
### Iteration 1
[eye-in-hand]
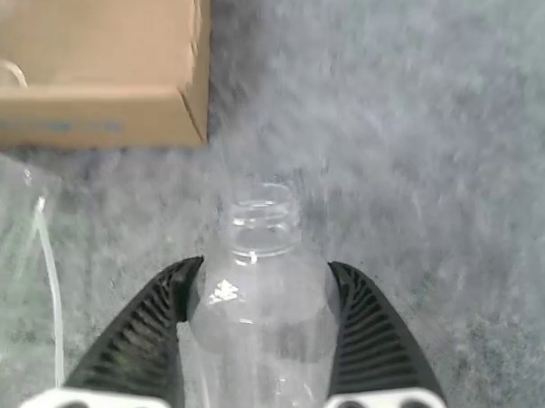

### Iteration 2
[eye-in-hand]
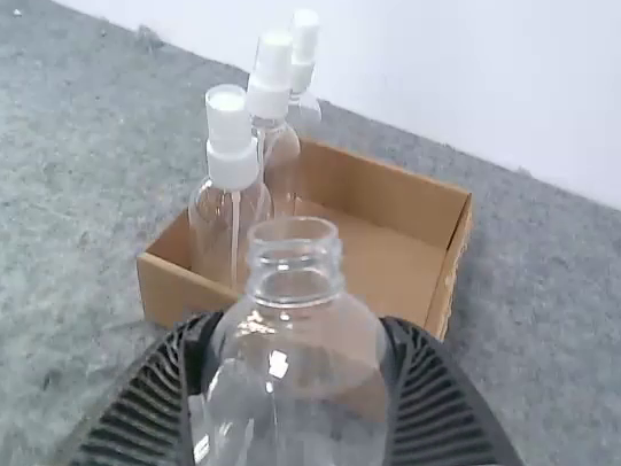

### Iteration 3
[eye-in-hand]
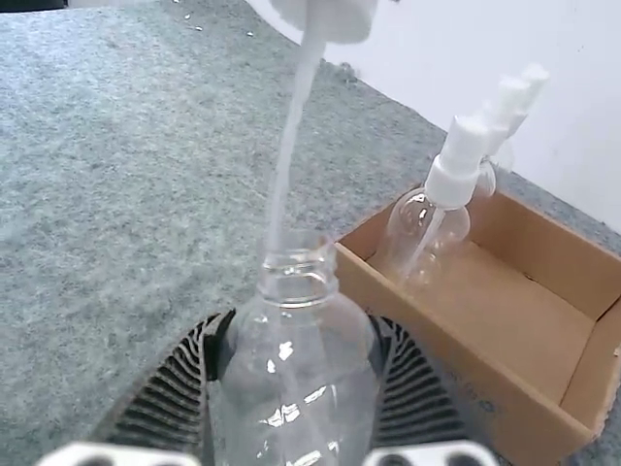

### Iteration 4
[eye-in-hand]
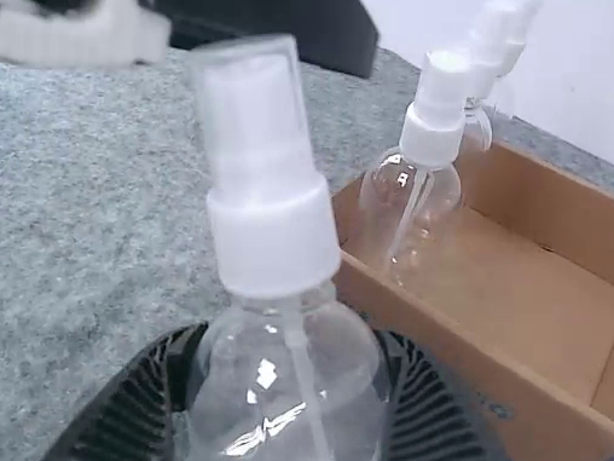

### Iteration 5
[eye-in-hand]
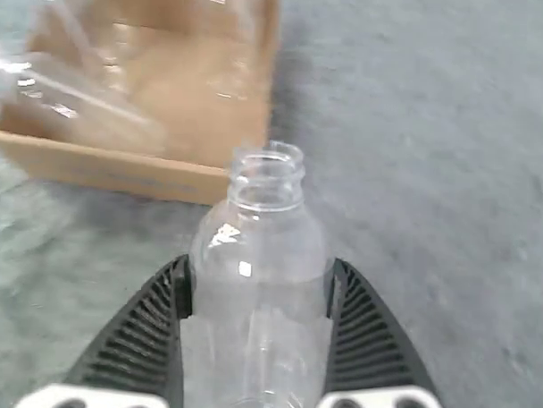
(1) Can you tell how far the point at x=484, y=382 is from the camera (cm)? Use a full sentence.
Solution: The scene depth at the point at x=484, y=382 is 24.1cm.
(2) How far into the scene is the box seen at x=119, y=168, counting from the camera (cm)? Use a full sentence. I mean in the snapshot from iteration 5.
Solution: The box seen at x=119, y=168 is at a depth of 24.4cm.
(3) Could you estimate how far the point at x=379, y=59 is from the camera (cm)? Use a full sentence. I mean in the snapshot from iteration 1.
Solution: The estimated depth of the point at x=379, y=59 from the camera is 21.0cm.
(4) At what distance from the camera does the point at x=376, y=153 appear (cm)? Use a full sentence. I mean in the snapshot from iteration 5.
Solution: The point at x=376, y=153 sits 29.5cm from the camera.
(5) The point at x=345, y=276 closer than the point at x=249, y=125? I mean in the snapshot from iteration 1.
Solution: Yes.
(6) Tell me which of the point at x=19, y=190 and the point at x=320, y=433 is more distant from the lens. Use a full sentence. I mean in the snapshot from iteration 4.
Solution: As for the point at x=19, y=190 and the point at x=320, y=433, the farther away is the point at x=19, y=190.
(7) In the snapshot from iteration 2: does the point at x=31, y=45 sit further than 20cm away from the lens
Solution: Yes.
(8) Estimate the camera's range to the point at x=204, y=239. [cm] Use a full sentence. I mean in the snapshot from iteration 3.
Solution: In camera coordinates, the point at x=204, y=239 has a depth of 30.6cm.
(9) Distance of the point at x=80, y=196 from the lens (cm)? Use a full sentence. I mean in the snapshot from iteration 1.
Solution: The camera is separated from the point at x=80, y=196 by 20.2cm.
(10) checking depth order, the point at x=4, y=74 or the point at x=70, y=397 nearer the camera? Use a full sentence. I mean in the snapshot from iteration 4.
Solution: Between the point at x=4, y=74 and the point at x=70, y=397, the lens is nearest to the point at x=70, y=397.
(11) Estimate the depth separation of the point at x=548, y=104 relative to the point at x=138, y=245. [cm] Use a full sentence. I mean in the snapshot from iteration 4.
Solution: The point at x=548, y=104 is farther from the camera than the point at x=138, y=245 by 15.9cm.
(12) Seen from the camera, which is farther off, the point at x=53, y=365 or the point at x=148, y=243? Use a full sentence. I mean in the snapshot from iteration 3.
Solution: Ranking the point at x=53, y=365 and the point at x=148, y=243 by depth, the farther comes out as the point at x=148, y=243.
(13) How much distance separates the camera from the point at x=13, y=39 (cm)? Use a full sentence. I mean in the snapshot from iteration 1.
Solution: The distance from the camera to the point at x=13, y=39 is 22.3cm.
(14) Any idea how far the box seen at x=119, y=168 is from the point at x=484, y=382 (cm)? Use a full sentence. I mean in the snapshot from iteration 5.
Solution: distance from the box seen at x=119, y=168 to the point at x=484, y=382 is roughly 25.1cm
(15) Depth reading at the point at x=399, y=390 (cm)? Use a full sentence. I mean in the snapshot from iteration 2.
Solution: The point at x=399, y=390 sits 9.8cm from the camera.
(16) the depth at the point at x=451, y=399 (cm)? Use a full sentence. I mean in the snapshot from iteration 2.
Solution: The point at x=451, y=399 appears at a camera distance of 9.3cm.
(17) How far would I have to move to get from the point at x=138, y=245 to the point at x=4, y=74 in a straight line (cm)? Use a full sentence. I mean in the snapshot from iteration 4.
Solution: The direct distance between the point at x=138, y=245 and the point at x=4, y=74 works out to 19.8cm.
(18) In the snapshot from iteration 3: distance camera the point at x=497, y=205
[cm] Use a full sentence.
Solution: The point at x=497, y=205 sits 33.0cm from the camera.
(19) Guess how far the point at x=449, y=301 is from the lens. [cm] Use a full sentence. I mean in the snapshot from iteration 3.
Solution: The camera sees the point at x=449, y=301 at a depth of 29.7cm.
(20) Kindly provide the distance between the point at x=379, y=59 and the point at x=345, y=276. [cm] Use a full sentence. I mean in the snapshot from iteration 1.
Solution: The distance of the point at x=379, y=59 from the point at x=345, y=276 is about 13.5cm.
